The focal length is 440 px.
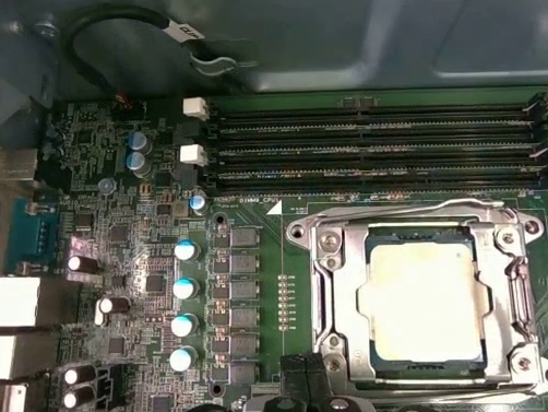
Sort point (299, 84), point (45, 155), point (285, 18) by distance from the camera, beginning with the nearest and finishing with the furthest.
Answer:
point (285, 18) < point (45, 155) < point (299, 84)

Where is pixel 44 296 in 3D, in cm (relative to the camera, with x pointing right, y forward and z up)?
(-8.1, 15.3, -3.2)

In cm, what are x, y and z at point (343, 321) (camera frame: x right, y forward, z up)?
(2.6, 16.3, -4.3)

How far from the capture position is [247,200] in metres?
0.18

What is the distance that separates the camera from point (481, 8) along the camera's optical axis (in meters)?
0.14

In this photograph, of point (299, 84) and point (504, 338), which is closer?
point (504, 338)

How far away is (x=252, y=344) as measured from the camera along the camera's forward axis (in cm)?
16.3

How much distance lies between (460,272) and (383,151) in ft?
0.19

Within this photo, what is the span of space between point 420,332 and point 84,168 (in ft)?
0.51

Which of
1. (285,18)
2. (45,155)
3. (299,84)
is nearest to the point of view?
(285,18)

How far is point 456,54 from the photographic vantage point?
167 millimetres

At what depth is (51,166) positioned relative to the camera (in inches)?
6.90

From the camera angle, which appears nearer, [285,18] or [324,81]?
[285,18]

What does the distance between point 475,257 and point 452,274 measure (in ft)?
0.04

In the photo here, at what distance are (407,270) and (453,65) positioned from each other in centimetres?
8.6

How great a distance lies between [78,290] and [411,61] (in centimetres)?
16.3

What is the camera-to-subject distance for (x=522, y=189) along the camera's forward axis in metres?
0.17

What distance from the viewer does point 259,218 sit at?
0.590 ft

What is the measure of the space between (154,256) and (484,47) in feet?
0.50

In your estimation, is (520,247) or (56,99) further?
(56,99)

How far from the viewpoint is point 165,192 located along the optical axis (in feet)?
0.61

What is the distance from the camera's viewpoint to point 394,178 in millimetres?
179

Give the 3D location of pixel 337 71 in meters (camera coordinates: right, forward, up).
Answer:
(0.027, 0.184, 0.057)
